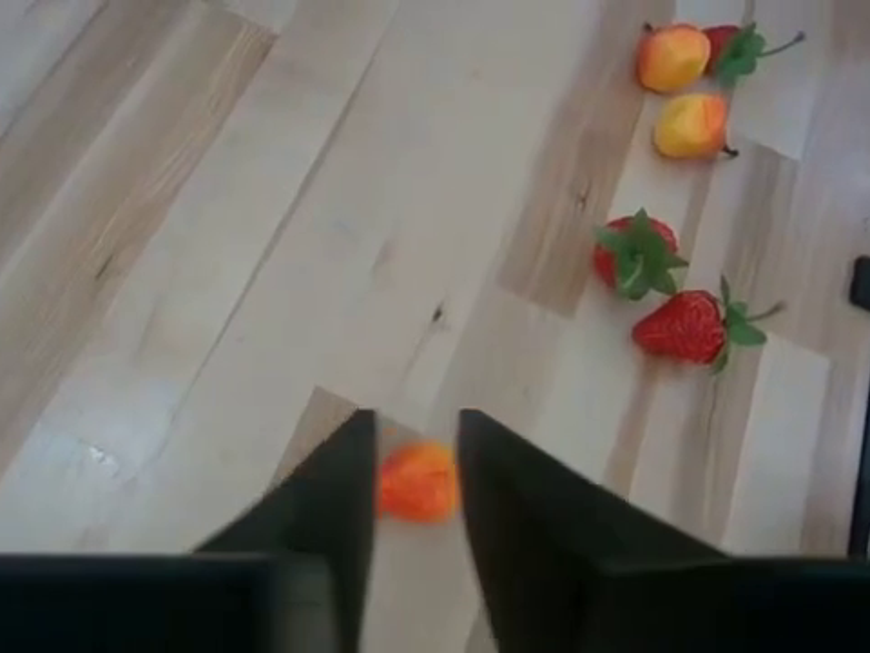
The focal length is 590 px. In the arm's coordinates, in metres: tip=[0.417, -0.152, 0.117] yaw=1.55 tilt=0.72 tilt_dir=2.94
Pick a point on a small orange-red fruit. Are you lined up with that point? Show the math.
Small orange-red fruit: at (419, 485)
Where the gripper would land, going straight down: (351, 495)
Offset right in the image ≈ 0.020 m
Offset up in the image ≈ 0.001 m
Image right, in the arm's axes = (cos(yaw), sin(yaw)) = (cos(1.55), sin(1.55)) = (0.021, 1.000)
Image up, in the arm's axes = (-sin(yaw), cos(yaw)) = (-1.000, 0.021)
Move = offset right × image right + offset up × image up = 0.020 × (0.021, 1.000) + 0.001 × (-1.000, 0.021) = (-0.001, 0.020) m
Target = tip + move = (0.417, -0.152) + (-0.001, 0.020) = (0.416, -0.132) m
Length of the move = √((-0.001)² + 0.020²) = 0.02002 m
Lined up (within 0.02 m)? 0.02002 ≥ 0.02, so no
